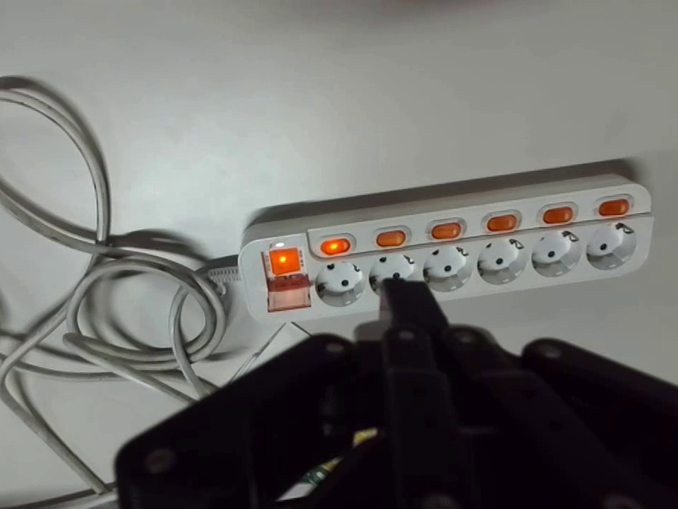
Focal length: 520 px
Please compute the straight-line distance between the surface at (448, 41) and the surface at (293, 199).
6.4 inches

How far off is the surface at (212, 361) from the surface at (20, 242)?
7.3 inches

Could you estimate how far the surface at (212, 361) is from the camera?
18.3 inches

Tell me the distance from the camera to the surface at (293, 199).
16.2 inches

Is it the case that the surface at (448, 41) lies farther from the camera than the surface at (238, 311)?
No

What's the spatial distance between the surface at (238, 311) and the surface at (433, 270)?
6.7 inches

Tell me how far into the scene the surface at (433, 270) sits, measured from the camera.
16.5 inches

